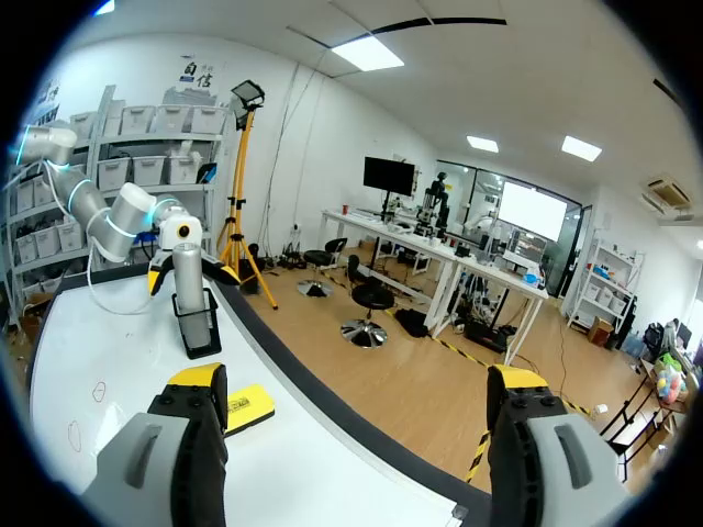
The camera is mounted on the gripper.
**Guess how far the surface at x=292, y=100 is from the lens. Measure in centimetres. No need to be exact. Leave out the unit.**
222

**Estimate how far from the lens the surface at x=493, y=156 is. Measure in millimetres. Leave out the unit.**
4098

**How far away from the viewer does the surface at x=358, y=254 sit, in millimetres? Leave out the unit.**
3824

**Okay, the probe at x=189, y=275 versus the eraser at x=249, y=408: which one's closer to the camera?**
eraser

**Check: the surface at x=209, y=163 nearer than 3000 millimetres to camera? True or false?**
True

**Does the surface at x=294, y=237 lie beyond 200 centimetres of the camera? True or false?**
True

